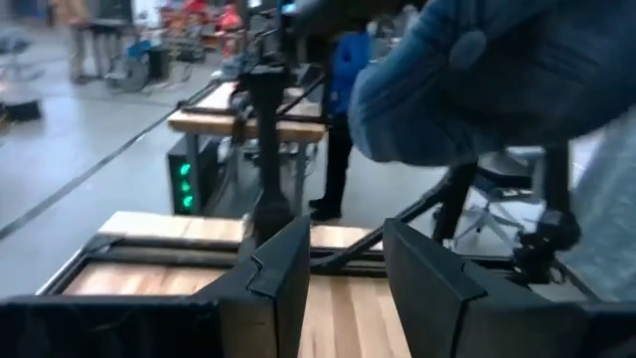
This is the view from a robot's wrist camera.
Estimate how far from the lens the spot at (223, 313) is. Measure in feet. Just the number.
0.1
depth from camera for the spot at (181, 209)
Measure in feet. Just the number.
6.9
Can you tell how far the spot at (398, 203) is from the camera in feet? Just the number.
9.1
Which is at less depth: the spot at (31, 187) or the spot at (357, 45)?
spot at (357, 45)
